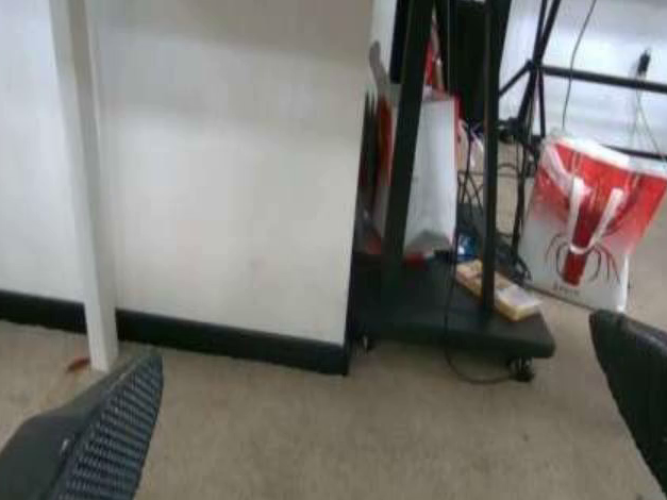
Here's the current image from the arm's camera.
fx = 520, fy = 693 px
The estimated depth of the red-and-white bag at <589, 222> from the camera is one hundred twenty-three centimetres.
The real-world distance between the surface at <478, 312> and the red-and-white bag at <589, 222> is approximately forty centimetres.
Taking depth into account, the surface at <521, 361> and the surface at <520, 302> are nine centimetres apart.
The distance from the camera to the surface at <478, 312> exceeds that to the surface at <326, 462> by twenty-seven centimetres.
